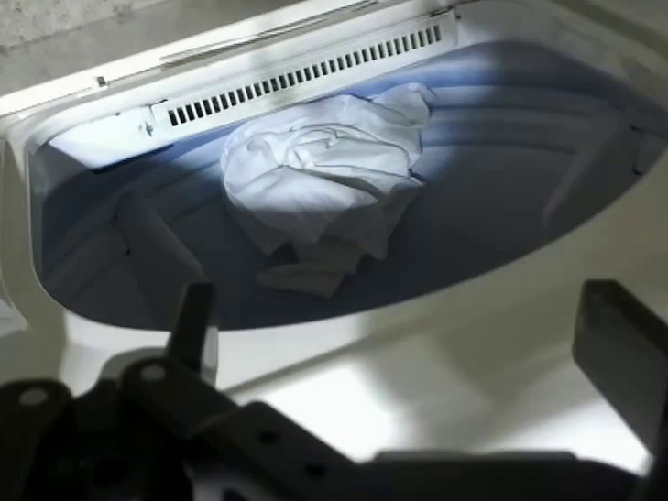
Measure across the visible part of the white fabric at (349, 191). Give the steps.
Real size ~ 22.6 cm
Opposite edges: (237, 220), (414, 175)
Size in the image = sqrt((414 - 237)**2 + (220 - 175)**2) = 183 px
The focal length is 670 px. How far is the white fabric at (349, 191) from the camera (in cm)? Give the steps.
Distance from the camera = focal length * real size / size in the image = 670 * 22.6 / 183 = 82.7 cm
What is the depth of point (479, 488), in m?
0.090
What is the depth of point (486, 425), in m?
0.299
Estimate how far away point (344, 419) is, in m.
0.301
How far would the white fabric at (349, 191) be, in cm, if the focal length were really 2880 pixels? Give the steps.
Distance from the camera = focal length * real size / size in the image = 2880 * 22.6 / 183 = 355.7 cm
